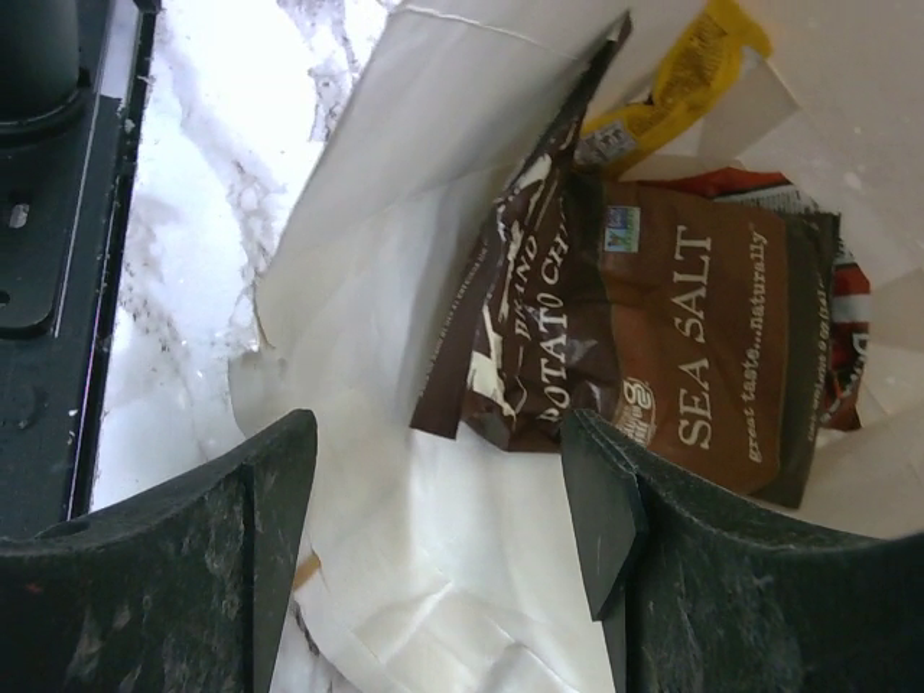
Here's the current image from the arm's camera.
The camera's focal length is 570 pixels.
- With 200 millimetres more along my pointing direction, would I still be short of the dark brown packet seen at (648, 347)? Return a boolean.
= False
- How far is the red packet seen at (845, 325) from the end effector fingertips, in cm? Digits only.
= 27.2
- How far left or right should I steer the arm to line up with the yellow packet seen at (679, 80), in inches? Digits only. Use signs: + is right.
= 4.7
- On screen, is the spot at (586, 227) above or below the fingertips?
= Above
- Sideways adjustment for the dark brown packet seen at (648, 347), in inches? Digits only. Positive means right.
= 4.0
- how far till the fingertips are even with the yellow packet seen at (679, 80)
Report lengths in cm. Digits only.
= 20.7
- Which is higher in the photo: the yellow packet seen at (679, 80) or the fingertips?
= The yellow packet seen at (679, 80)
